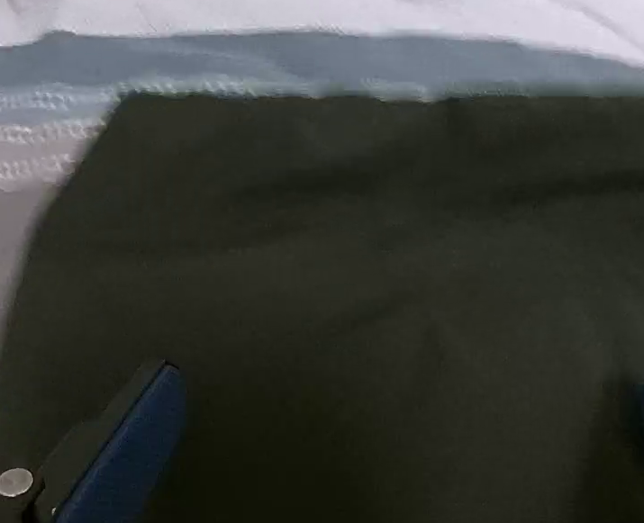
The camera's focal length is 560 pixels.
Prompt: Please determine whether the point at (567, 12) is closer to the camera than the point at (97, 459).
Response: No

Prompt: What is the distance between the camera and the point at (91, 42)? Use a full sentence.
Response: The camera's distance to the point at (91, 42) comes out to 34.1 cm.

Prompt: In this picture, how far from the camera is the point at (496, 59)? Use a full sentence.
Response: From the look of it, the point at (496, 59) is 31.7 cm from the camera.

